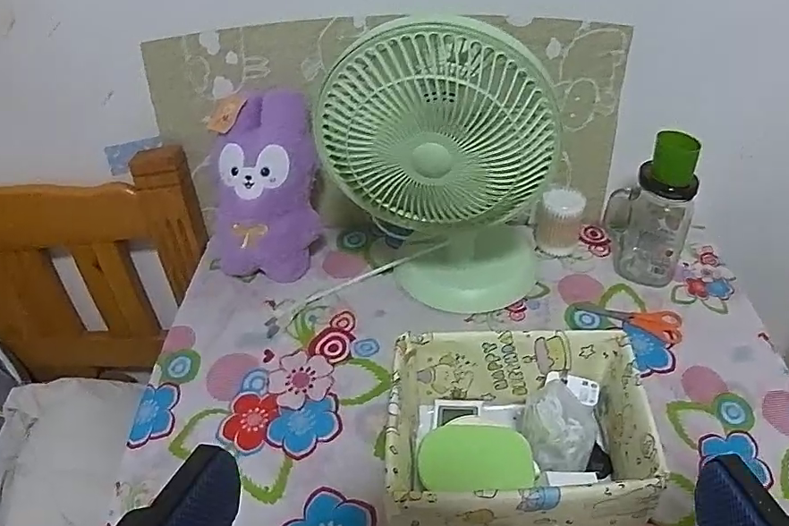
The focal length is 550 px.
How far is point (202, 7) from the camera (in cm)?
52.4
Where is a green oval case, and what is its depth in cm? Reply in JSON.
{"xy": [476, 460], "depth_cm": 42.1}
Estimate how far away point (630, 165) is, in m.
0.716
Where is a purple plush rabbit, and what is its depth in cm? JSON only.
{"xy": [266, 191], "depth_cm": 59.1}
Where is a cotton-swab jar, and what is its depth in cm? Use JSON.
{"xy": [563, 223], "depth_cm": 66.8}
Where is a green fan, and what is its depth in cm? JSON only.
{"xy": [440, 151], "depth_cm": 44.0}
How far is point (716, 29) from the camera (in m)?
0.587
